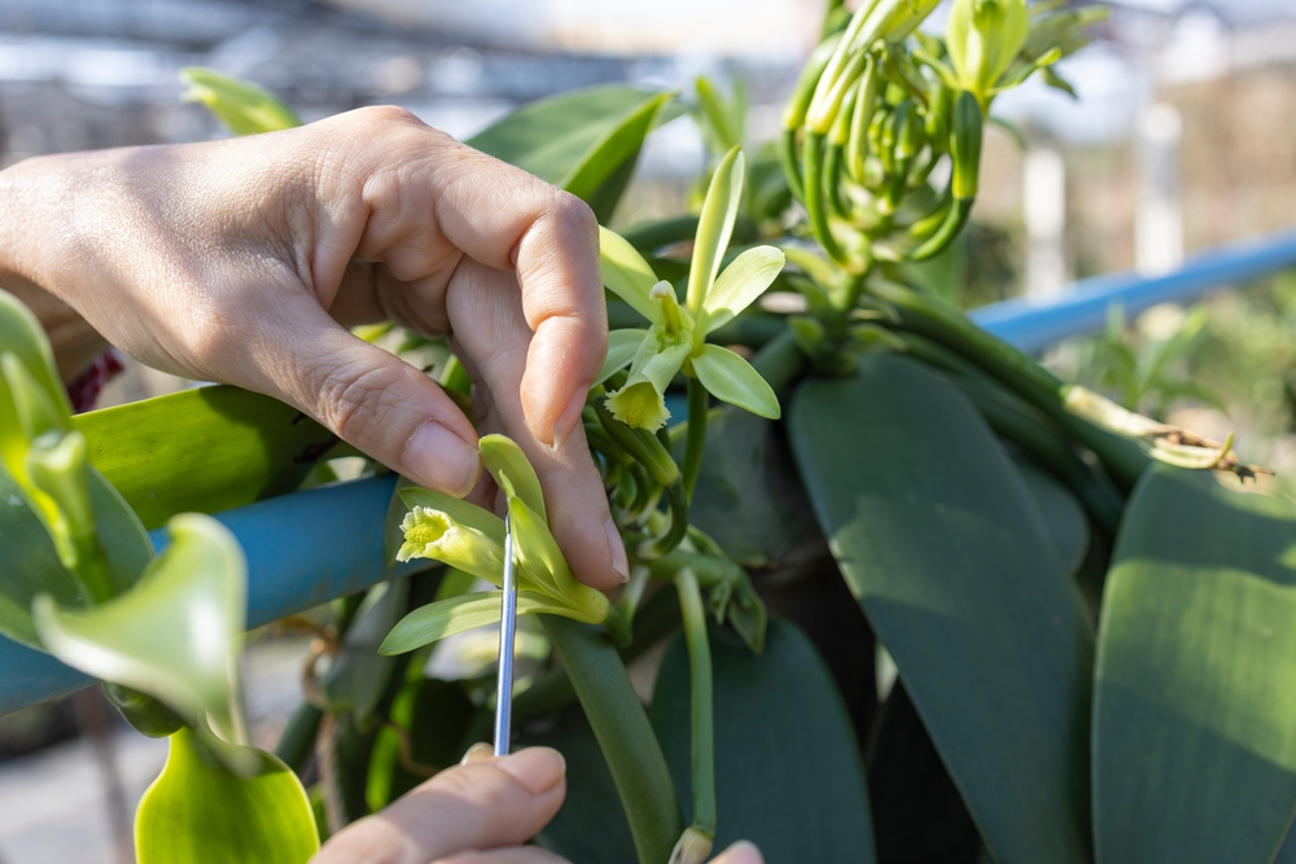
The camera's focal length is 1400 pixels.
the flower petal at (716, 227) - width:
0.3 in
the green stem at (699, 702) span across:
0.2 in
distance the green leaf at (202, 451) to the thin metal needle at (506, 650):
4.2 in
